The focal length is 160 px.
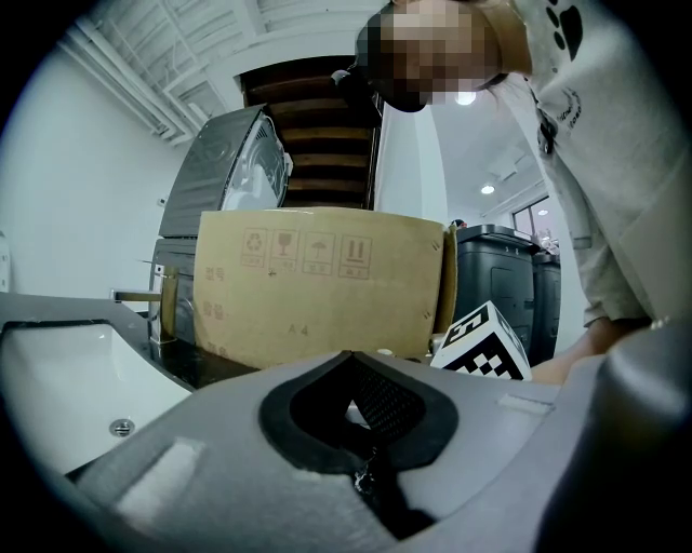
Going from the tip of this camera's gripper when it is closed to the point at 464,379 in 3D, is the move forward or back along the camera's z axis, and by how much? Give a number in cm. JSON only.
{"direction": "back", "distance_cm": 5.2}

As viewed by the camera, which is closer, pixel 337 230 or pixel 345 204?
pixel 337 230

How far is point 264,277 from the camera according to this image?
0.862ft

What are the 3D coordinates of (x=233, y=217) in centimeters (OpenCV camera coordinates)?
(-22.1, -10.5, 26.3)

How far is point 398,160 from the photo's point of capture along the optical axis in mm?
785

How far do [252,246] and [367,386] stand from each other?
278mm

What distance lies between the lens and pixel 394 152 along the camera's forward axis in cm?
89.5

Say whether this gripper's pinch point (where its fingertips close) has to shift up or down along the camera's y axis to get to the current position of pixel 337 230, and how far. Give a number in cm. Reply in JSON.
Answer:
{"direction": "up", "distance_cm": 12.1}

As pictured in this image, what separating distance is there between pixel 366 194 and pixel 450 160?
4.575 m

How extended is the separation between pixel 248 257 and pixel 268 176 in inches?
33.43

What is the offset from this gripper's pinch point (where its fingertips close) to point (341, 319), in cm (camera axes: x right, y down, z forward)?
(-2.1, 2.4, 15.3)

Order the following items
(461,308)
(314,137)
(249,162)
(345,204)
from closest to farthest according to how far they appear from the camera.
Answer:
(461,308), (249,162), (314,137), (345,204)

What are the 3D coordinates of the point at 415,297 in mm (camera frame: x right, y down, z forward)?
(112, 42, 263)

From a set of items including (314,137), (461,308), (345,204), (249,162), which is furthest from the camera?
(345,204)

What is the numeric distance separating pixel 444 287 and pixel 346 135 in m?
1.627

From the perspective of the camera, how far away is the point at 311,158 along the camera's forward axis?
4.794ft

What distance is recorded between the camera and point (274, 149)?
0.834m

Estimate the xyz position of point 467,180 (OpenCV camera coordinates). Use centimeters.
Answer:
(410.3, -319.2, 448.5)

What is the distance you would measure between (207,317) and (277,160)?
1.059 m

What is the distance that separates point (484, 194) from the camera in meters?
4.753

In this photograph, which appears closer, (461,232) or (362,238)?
(362,238)

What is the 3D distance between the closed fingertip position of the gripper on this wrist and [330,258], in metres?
0.172

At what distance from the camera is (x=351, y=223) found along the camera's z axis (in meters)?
0.257

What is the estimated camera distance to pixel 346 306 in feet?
0.861

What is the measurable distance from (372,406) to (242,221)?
32.7 centimetres

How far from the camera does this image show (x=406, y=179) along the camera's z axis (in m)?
0.664

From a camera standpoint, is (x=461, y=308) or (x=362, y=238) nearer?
(x=362, y=238)
